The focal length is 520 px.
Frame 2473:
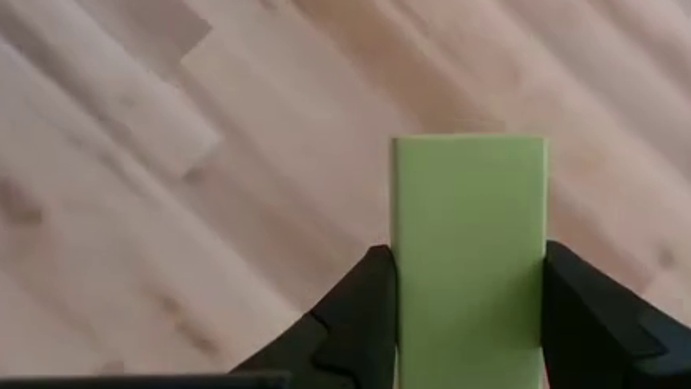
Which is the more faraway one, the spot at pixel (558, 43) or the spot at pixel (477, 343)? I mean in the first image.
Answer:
The spot at pixel (558, 43).
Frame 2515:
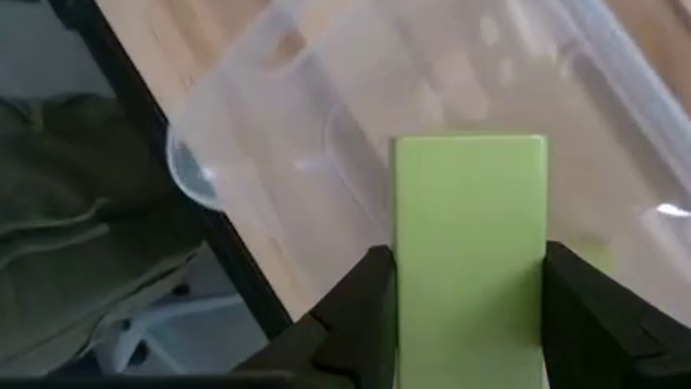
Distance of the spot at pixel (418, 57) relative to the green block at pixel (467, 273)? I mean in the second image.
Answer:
143 millimetres.
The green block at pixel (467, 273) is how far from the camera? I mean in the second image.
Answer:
96 millimetres.
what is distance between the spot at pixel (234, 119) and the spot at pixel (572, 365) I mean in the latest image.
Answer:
224 millimetres.
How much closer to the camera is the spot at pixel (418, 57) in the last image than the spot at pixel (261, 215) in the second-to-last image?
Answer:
103 millimetres.
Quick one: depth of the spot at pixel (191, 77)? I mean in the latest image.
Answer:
278 millimetres.
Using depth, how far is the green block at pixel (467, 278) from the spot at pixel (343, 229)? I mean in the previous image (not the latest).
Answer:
225 millimetres.
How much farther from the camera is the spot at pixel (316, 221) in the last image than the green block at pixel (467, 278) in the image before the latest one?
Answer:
165 millimetres.
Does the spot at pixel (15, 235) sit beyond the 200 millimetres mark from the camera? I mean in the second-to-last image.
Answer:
Yes.
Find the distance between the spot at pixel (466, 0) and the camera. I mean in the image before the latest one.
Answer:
316 millimetres.
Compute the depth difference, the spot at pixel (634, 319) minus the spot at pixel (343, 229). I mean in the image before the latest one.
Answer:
-251 millimetres.
